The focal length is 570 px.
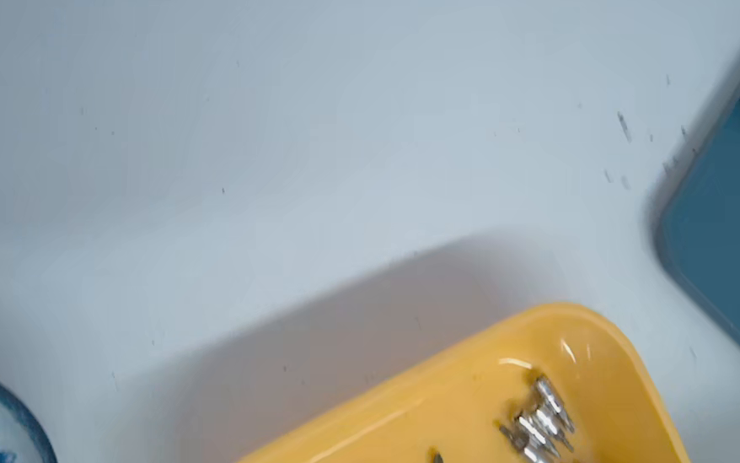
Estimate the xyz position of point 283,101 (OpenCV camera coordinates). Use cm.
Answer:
(-5.5, -7.4, 36.7)

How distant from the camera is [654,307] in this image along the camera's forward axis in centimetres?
40.7

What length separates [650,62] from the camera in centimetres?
48.3

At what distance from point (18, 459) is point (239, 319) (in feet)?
0.406

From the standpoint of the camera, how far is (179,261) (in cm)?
30.8

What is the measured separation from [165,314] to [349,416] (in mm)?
113

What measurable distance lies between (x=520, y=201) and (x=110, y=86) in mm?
267

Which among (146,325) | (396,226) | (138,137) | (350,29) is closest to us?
(146,325)

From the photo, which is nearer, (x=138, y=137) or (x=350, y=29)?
(x=138, y=137)

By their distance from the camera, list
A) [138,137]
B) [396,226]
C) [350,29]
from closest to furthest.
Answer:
[138,137], [396,226], [350,29]

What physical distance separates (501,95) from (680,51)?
179 mm

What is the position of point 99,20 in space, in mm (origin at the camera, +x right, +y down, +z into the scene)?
(-162, -115, 348)

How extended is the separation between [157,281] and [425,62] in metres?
0.231

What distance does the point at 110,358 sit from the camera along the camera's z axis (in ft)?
0.913

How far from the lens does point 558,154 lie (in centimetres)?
42.3

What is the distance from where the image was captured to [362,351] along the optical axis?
0.325m

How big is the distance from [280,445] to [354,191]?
0.166m

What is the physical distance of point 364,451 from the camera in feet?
1.000

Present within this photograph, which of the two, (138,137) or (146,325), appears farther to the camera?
(138,137)

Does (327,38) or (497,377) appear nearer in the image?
(497,377)

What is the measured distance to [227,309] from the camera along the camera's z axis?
30.8cm

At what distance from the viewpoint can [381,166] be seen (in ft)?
1.223

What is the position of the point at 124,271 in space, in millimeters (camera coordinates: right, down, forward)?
(-132, 21, 296)
